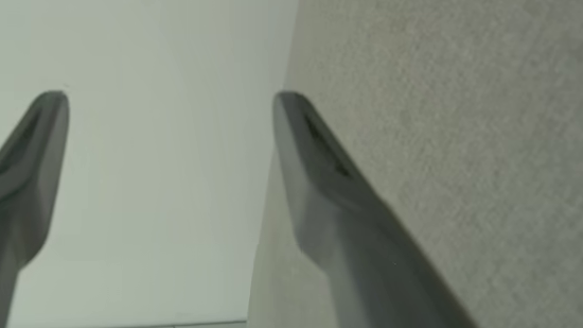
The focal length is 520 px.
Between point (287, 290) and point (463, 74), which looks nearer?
point (463, 74)

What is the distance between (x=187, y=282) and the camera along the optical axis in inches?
41.38

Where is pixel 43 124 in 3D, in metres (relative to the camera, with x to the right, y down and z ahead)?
(-0.045, -0.007, 0.089)

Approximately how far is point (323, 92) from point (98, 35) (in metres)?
0.393

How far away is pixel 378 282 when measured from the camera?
75 mm

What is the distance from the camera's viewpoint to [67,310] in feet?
3.434

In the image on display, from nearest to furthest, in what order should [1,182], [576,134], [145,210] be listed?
1. [1,182]
2. [576,134]
3. [145,210]

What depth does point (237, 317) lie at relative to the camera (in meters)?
1.167

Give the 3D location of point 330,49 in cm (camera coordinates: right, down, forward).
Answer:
(2.5, -7.5, 34.7)

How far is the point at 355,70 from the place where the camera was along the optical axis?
307 mm

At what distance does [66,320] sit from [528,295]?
1071mm

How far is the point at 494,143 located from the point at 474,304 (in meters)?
0.064

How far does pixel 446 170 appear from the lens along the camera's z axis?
0.233 meters

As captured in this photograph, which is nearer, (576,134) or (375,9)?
(576,134)

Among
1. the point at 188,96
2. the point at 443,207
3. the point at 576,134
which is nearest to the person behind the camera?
the point at 576,134

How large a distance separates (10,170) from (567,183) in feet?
0.524

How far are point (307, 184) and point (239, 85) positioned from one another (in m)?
0.661

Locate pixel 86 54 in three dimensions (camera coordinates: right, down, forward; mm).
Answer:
(-270, -143, 642)

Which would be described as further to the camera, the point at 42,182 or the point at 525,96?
the point at 525,96

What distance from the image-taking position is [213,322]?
1172mm

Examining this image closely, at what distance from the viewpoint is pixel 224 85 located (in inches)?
28.67

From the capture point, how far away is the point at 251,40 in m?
0.686

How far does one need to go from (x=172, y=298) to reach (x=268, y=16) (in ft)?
2.175
